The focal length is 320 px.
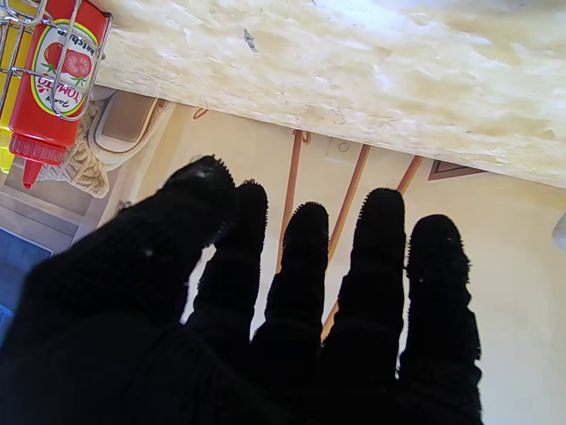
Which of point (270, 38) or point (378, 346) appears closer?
point (378, 346)

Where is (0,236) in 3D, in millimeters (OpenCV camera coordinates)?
(-558, 47, 599)

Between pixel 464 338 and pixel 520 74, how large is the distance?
159 millimetres

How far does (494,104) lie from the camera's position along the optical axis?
0.756 ft

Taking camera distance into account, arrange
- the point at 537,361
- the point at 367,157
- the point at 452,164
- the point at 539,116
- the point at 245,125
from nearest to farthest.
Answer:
the point at 539,116
the point at 537,361
the point at 452,164
the point at 367,157
the point at 245,125

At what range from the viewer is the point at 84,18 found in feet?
0.81

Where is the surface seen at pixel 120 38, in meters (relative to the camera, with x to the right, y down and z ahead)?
(-0.162, -0.173, 0.313)

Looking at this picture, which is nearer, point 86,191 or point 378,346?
point 378,346

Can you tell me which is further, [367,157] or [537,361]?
[367,157]

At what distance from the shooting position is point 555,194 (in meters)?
0.38

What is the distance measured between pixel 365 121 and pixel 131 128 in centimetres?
41.5

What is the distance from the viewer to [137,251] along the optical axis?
60mm

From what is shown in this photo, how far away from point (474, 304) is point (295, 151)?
0.31 metres

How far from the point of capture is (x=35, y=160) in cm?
25.5

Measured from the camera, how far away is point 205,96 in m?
0.44

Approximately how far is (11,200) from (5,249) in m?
0.10

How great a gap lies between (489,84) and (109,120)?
0.58 metres

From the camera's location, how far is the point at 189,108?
21.43 inches

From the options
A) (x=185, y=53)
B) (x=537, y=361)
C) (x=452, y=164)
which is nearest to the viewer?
(x=185, y=53)

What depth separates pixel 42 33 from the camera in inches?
9.25

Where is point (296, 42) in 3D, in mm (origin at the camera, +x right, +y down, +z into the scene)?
(9, -117, 225)

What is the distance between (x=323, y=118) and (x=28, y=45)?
0.28m

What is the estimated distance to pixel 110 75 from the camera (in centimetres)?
47.7
